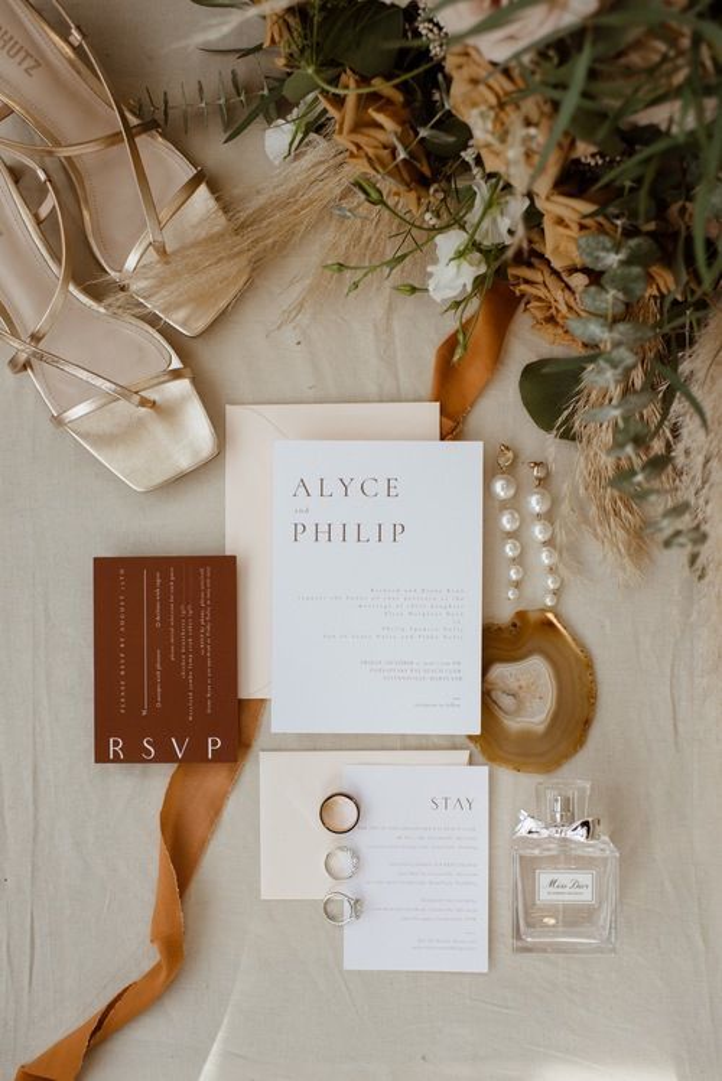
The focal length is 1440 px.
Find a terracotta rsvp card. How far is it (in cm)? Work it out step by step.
Location: (165, 658)
Edge pixels: (163, 556), (166, 761)
Apparent size = sqrt((166 - 163)^2 + (761 - 556)^2) = 205 px
Physical size: about 12.6 cm
Distance from the camera = focal length * physical size / apparent size = 1440 * 12.6 / 205 = 88.5 cm
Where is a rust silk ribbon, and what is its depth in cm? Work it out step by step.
Location: (472, 361)
Edge pixels: (442, 438), (506, 285)
Apparent size = sqrt((506 - 442)^2 + (438 - 285)^2) = 166 px
Physical size: about 10.0 cm
Distance from the camera = focal length * physical size / apparent size = 1440 * 10.0 / 166 = 86.7 cm
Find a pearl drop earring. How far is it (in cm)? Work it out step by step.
Location: (509, 518)
Edge pixels: (501, 443), (516, 599)
Apparent size = sqrt((516 - 501)^2 + (599 - 443)^2) = 157 px
Physical size: about 9.5 cm
Distance from the camera = focal length * physical size / apparent size = 1440 * 9.5 / 157 = 87.1 cm
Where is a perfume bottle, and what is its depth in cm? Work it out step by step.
Location: (563, 875)
Edge pixels: (559, 781), (568, 951)
Apparent size = sqrt((568 - 559)^2 + (951 - 781)^2) = 170 px
Physical size: about 10.2 cm
Distance from the camera = focal length * physical size / apparent size = 1440 * 10.2 / 170 = 86.4 cm
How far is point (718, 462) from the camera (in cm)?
79.5
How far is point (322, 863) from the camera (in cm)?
88.4
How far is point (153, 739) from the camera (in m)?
0.882
